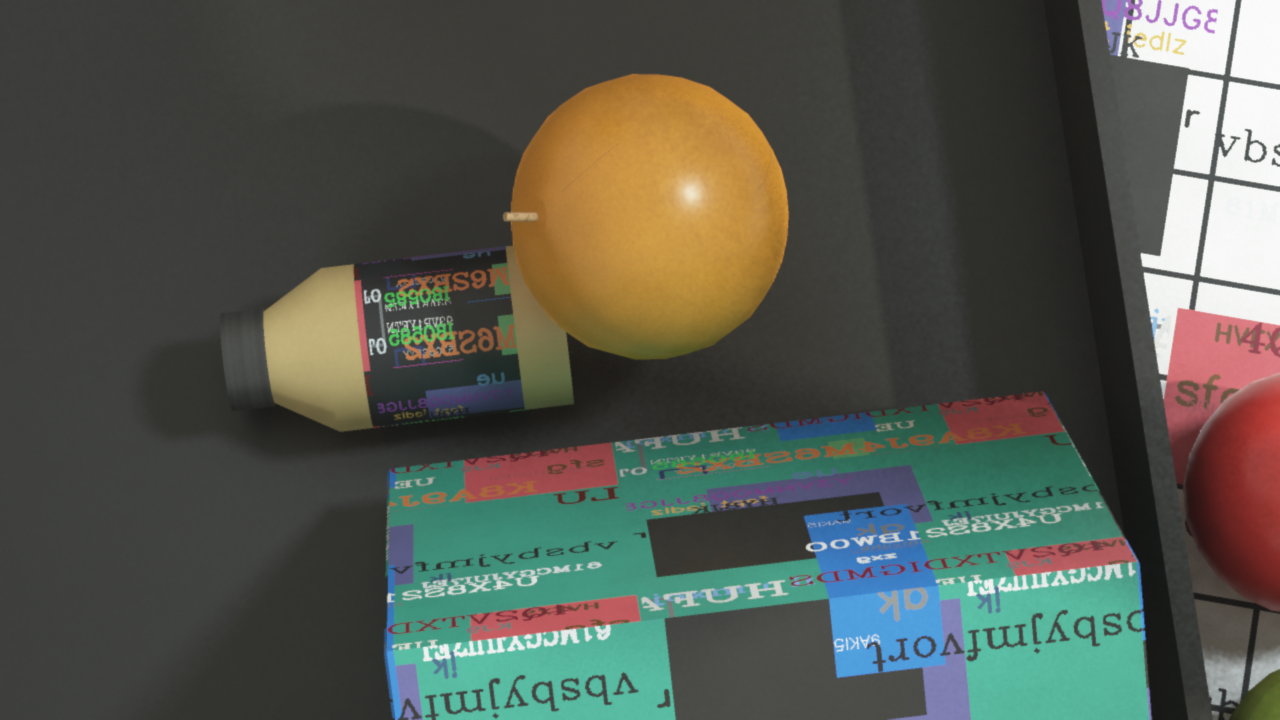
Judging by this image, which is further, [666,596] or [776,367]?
[776,367]

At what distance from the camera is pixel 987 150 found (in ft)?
4.109

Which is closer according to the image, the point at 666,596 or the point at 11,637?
the point at 666,596

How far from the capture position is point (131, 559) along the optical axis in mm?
1223

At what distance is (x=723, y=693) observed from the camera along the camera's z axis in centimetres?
105.0

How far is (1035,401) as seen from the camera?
1.193 m

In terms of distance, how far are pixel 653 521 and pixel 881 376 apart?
140mm

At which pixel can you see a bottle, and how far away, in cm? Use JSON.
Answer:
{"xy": [400, 344], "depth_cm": 118.8}

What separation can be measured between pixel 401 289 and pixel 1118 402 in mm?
219

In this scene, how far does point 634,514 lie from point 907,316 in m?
0.151

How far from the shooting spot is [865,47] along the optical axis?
1261 millimetres

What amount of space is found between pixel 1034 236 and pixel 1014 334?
3.2cm

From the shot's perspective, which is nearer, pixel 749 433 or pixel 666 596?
pixel 666 596

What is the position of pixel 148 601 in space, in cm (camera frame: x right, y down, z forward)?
(-15.0, 7.4, 122.0)

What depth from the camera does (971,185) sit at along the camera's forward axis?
1.250 m

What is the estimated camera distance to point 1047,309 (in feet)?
4.070

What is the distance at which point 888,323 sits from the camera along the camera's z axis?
124.0 cm

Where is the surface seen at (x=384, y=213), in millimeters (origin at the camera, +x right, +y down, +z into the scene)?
(-80, -46, 1249)
